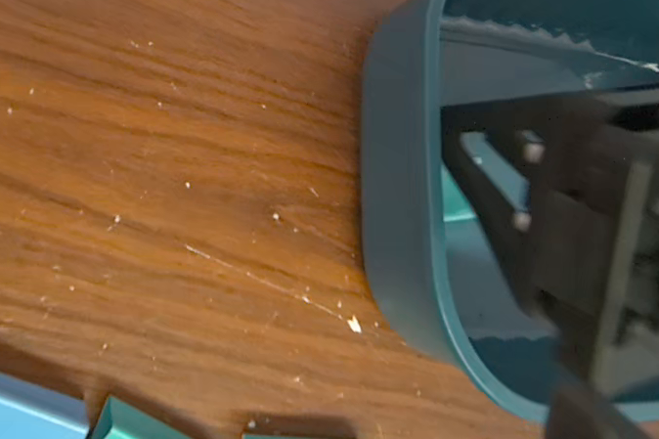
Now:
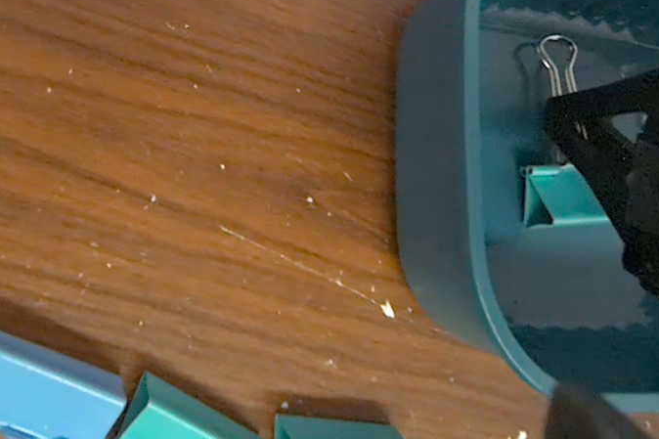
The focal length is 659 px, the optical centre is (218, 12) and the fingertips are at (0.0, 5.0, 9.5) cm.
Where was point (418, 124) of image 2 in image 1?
[381, 139]
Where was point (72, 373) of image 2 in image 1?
[33, 400]
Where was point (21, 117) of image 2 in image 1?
out of view
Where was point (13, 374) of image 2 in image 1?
out of view
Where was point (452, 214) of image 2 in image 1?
[414, 229]
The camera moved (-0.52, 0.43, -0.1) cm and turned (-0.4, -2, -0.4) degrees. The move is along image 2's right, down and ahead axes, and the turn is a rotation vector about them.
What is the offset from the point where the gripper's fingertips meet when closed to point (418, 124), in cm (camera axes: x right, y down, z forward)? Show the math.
In image 1: (381, 139)
Lens distortion: small, but non-square pixels can throw off triangulation
Estimated depth ≈ 25.7 cm
Right of the camera ≈ 7.8 cm
Down from the camera ≈ 4.1 cm
From the fingertips = (right, down, depth) − fingertips = (7.8, 4.1, 25.7) − (0.0, 5.0, 9.5) = (7.8, -0.9, 16.2) cm
Between the fingers? no
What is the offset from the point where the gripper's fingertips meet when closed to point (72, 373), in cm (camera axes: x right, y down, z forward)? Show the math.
In image 1: (33, 400)
Lens distortion: small
With the camera's turn undone = (33, 400) rotated by (0.4, 2, 0.4) degrees = (56, 389)
Shift in x = 56 − 72 = -16 px
Pixels from centre = 56 − 218 = -162 px
Depth = (focal length × move right − pixels from centre × move ahead) / shift = (659 × (-0.52) − (-162) × (-0.1)) / (-16) = (-342.68 − 16.2) / (-16) = -358.88 / (-16) = 22.4 cm
Right of the camera ≈ -4.9 cm
Down from the camera ≈ 11.4 cm
From the fingertips = (right, down, depth) − fingertips = (-4.9, 11.4, 22.4) − (0.0, 5.0, 9.5) = (-4.9, 6.4, 12.9) cm
Between the fingers? no
